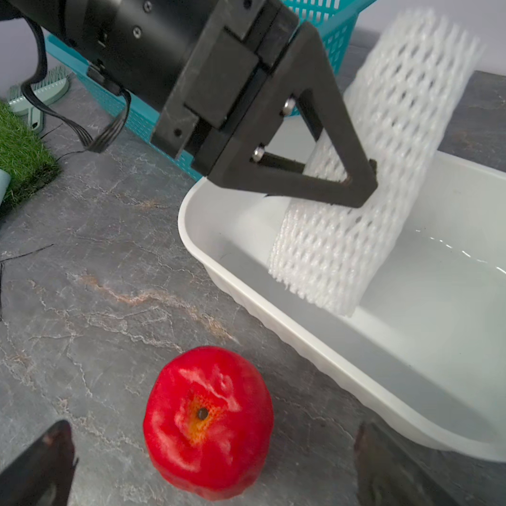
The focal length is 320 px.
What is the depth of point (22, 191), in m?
0.405
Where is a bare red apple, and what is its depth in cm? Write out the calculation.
Pixel: (208, 423)
Endpoints: (147, 402), (269, 441)
Span in the image = √((269 - 147)² + (441 - 402)²) = 128 px
Actual span ≈ 6.4 cm
Distance = focal length × actual span / span in the image = 320 × 6.4 / 128 = 16.0 cm
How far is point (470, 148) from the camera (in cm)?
30.0
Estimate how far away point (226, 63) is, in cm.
10.8
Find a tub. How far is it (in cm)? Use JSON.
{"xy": [467, 328], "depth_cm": 21.4}
